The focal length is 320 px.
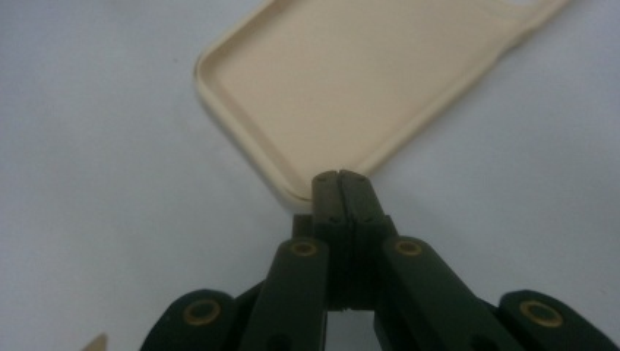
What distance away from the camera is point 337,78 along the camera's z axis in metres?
0.13

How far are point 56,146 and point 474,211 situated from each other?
6.86 inches

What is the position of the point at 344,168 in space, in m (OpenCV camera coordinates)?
(0.013, -0.002, 0.121)

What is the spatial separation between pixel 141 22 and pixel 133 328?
0.13 meters

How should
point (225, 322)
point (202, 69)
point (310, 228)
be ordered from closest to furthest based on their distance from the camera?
1. point (225, 322)
2. point (310, 228)
3. point (202, 69)

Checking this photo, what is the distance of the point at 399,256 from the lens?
0.224 ft

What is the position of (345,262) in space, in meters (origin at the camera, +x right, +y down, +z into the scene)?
(0.009, 0.021, 0.076)

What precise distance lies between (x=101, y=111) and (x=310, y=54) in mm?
96

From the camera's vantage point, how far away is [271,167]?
12.4 cm

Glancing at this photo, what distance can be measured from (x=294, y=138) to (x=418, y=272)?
77 millimetres

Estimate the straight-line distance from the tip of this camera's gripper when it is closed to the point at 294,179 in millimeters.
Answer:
18

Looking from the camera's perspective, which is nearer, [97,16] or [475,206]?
[475,206]

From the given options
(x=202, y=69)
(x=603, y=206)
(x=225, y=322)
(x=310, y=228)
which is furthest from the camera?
(x=202, y=69)

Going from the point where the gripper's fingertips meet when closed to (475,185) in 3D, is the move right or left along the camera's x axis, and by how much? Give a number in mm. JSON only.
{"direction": "right", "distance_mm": 52}

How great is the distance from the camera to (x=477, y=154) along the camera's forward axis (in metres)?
0.12

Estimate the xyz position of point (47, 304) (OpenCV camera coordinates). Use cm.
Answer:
(-10.2, 5.1, 12.3)

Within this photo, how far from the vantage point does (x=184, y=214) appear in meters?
0.12

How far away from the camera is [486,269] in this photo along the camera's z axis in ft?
0.36

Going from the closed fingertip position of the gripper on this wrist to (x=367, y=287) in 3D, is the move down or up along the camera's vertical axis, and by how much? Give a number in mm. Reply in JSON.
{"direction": "down", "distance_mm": 21}

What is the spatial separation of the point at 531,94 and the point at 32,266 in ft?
0.68

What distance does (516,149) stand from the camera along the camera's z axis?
117 mm

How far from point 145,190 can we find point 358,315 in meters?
0.10

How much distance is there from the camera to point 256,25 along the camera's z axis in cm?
14.0

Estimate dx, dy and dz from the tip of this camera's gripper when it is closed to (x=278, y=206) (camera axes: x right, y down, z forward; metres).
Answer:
(-0.021, 0.006, 0.010)

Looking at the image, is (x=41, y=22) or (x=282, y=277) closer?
(x=282, y=277)

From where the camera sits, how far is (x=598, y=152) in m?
0.11

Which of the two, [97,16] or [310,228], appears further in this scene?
[97,16]
